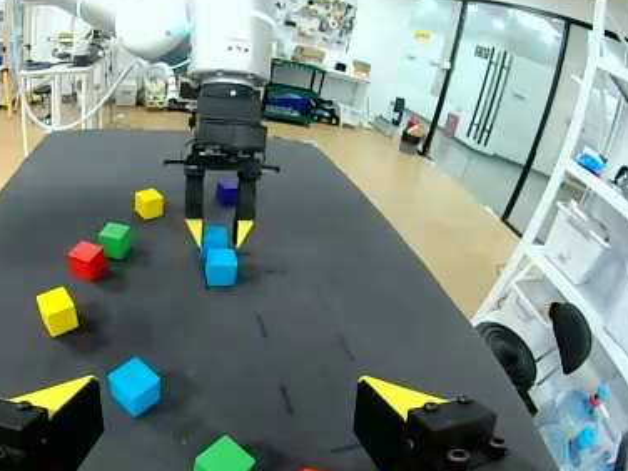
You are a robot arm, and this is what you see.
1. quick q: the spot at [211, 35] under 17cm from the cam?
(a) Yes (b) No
b
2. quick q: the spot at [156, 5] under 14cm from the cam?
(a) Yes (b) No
b
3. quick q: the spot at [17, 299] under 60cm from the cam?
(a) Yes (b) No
a
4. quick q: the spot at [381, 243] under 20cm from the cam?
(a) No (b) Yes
a
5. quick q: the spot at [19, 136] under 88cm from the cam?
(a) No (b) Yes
a
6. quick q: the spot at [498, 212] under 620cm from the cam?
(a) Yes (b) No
a
